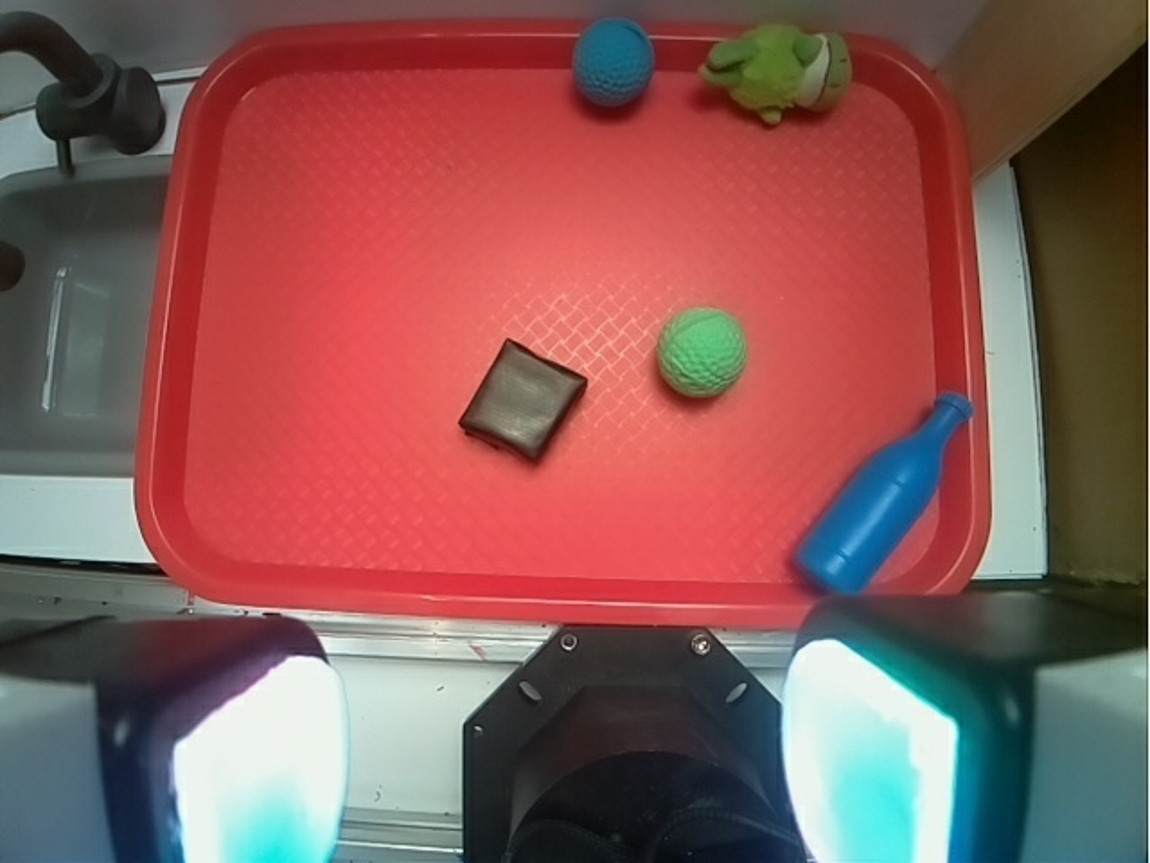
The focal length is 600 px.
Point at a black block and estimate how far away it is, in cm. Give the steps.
Position in the image: (521, 398)
Edge pixels: (498, 446), (547, 360)
Size in the image = √((547 - 498)² + (446 - 360)²) = 99 px
Physical size ≈ 4.7 cm
Depth = focal length × physical size / size in the image = 600 × 4.7 / 99 = 28.5 cm
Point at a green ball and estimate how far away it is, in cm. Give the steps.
Position in the image: (699, 351)
Edge pixels: (656, 353), (746, 353)
Size in the image = 746 - 656 = 90 px
Physical size ≈ 4.0 cm
Depth = focal length × physical size / size in the image = 600 × 4.0 / 90 = 26.7 cm
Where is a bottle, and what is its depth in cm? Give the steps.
Position in the image: (883, 500)
Edge pixels: (861, 469), (920, 515)
Size in the image = √((920 - 861)² + (515 - 469)²) = 75 px
Physical size ≈ 3.4 cm
Depth = focal length × physical size / size in the image = 600 × 3.4 / 75 = 27.2 cm
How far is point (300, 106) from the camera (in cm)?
31.9
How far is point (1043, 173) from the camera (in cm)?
28.7
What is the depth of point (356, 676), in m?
0.290
